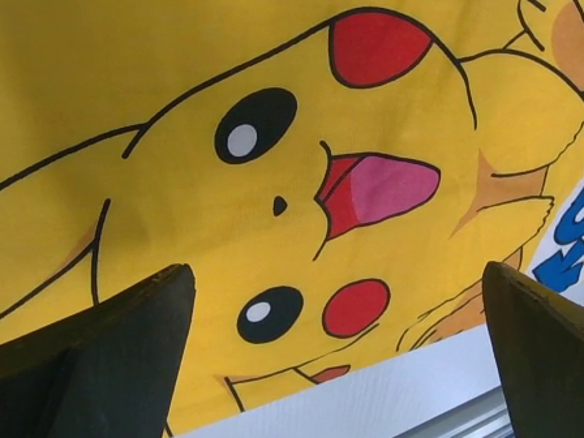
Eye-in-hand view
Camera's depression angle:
48 degrees
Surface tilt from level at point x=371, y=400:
0 degrees
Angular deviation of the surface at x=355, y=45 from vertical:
89 degrees
